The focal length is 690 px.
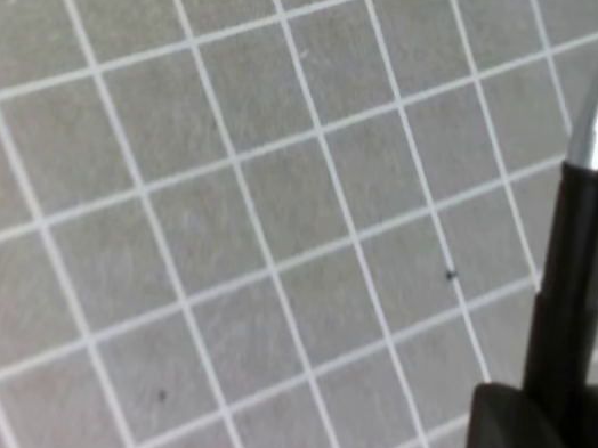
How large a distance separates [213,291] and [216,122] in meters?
0.07

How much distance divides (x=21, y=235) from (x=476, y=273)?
0.672 feet

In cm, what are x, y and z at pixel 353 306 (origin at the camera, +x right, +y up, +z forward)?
(2.4, -3.7, 31.3)

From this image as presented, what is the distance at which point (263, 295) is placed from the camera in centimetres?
29.6

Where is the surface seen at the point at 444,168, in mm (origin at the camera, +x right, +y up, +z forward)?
(67, 26, 327)

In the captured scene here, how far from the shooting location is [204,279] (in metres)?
0.28

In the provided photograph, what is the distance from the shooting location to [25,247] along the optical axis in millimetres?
258

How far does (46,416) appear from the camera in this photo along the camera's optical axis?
0.859 feet

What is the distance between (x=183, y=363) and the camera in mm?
282

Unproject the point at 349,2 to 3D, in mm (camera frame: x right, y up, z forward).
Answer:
(22, 95, 307)

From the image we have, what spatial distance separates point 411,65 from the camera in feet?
1.05

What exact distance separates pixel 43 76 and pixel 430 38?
0.555ft

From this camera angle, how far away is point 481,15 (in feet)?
1.09

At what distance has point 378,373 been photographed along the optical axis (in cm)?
31.9

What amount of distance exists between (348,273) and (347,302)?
0.01 metres

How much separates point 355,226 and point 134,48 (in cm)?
12.0

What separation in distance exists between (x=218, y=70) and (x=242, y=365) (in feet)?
0.41

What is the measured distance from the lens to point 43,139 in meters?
0.26
